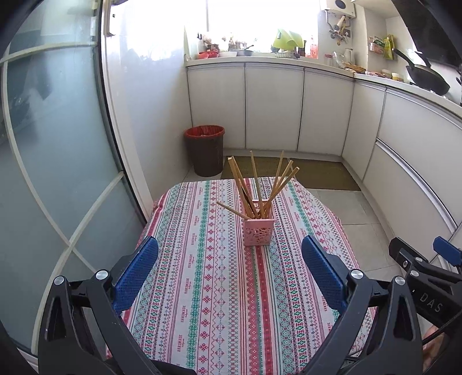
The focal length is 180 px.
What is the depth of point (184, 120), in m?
1.124
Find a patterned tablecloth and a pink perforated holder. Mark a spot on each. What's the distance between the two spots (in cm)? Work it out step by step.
Patterned tablecloth: pixel (208, 288), depth ≈ 35.7 cm
Pink perforated holder: pixel (258, 231), depth ≈ 41.8 cm
Offset in the image plane ≈ 17.1 cm
Depth offset = 41.8 - 35.7 = 6.1 cm
Straight-line distance = √(offset in the image plane² + depth offset²) = √(17.1² + 6.1²) = 18.2 cm
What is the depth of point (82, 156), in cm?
27.8
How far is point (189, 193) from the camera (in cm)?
64.3
